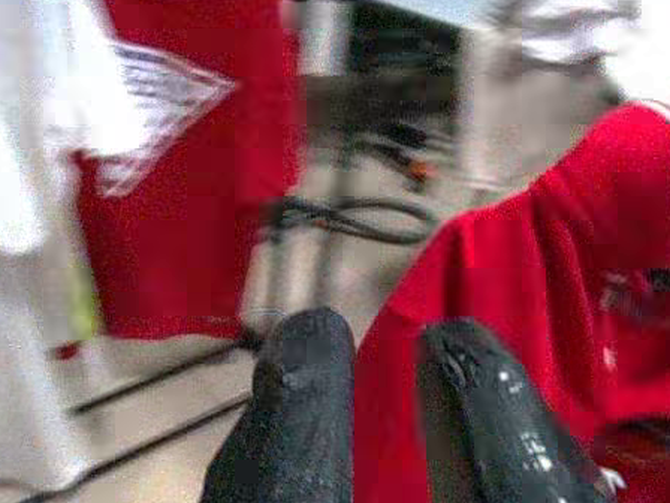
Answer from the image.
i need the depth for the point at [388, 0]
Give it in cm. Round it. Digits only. 97
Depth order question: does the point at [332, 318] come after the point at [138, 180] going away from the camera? No
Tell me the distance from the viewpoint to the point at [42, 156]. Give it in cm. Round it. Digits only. 58
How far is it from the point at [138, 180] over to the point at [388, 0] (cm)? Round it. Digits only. 48
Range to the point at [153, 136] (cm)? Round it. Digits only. 83
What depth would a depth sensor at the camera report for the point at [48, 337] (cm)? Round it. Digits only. 75
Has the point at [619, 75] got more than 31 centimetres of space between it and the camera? Yes
